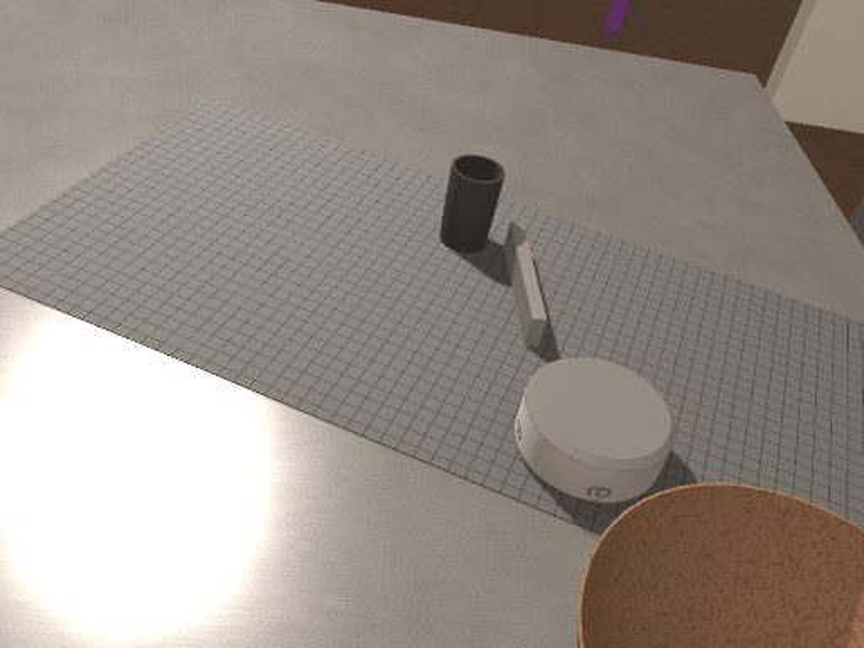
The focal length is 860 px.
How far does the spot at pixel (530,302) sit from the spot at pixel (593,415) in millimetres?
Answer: 111
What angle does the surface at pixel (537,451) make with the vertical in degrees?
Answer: 0
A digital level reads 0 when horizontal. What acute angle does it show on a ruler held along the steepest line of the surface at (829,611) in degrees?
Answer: 63
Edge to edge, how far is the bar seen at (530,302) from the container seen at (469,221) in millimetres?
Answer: 13
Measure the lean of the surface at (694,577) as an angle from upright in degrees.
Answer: 28
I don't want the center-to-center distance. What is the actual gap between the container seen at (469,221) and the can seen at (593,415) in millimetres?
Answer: 145
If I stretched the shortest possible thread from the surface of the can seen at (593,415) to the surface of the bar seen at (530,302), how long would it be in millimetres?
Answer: 44
